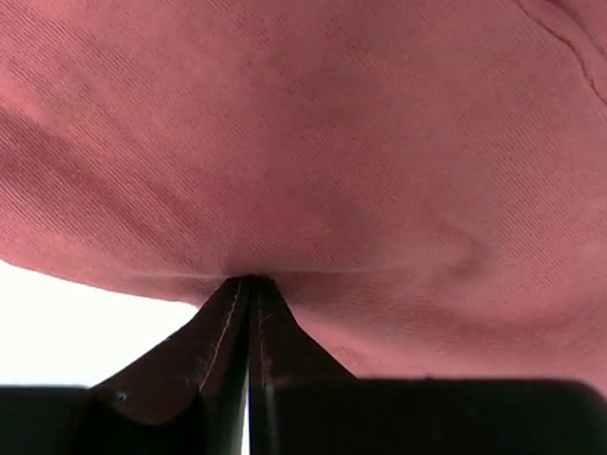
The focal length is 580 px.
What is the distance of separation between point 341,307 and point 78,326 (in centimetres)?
8.0

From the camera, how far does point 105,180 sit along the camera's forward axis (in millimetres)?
128

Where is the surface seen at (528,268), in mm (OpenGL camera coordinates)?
(52, -10, -135)

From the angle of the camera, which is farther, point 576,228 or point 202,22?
point 576,228

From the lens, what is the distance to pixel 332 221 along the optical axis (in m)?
0.129

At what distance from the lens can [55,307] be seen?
16.4cm

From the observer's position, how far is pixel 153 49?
11.1 centimetres

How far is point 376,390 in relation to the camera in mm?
35

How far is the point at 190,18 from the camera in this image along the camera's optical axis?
0.350ft

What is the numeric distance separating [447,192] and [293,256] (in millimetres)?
37

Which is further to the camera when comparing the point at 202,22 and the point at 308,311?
the point at 308,311

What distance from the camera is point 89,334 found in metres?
0.170

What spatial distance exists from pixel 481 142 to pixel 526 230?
0.081 ft

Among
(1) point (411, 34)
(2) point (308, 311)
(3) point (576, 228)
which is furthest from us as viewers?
(2) point (308, 311)

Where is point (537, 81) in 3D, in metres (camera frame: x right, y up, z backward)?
(0.044, 0.028, -0.111)

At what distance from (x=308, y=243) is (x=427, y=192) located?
0.095 ft

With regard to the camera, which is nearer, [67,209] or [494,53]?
[494,53]

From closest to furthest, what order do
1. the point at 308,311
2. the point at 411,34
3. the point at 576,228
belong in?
the point at 411,34 → the point at 576,228 → the point at 308,311

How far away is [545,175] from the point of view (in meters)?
0.122

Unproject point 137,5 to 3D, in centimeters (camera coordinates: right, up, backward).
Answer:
(-3.1, 4.2, -10.6)

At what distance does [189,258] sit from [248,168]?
0.094 ft

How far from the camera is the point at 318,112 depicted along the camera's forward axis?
0.384 ft

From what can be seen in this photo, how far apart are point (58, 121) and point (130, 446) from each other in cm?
10.1
